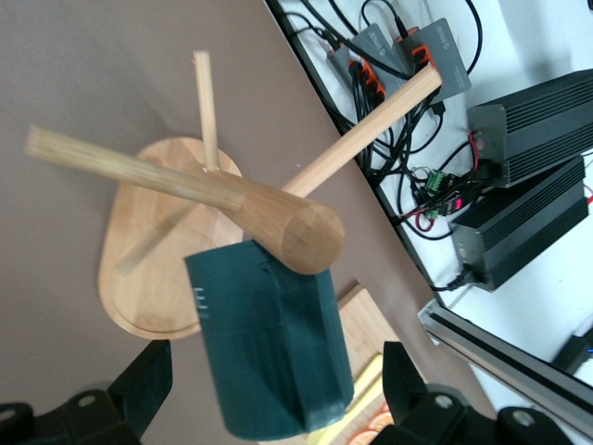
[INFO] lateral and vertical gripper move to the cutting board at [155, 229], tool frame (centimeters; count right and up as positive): -13.8, 4.1
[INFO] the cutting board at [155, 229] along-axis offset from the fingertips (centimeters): 20.8
